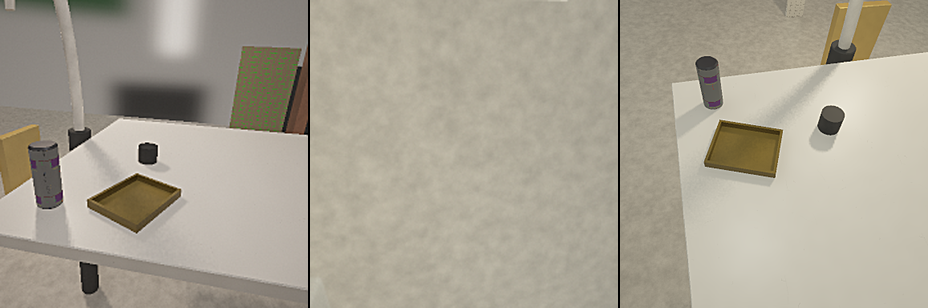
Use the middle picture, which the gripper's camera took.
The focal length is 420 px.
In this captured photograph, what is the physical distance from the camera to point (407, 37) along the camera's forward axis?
1.306m

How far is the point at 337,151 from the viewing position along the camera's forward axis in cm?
140.9

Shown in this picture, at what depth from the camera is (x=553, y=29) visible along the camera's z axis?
1.416 m

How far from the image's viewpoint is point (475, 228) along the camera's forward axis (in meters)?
1.701

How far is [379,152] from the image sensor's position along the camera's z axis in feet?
4.754

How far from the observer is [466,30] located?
1344 millimetres

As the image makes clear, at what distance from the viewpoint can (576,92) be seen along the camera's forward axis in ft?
5.071
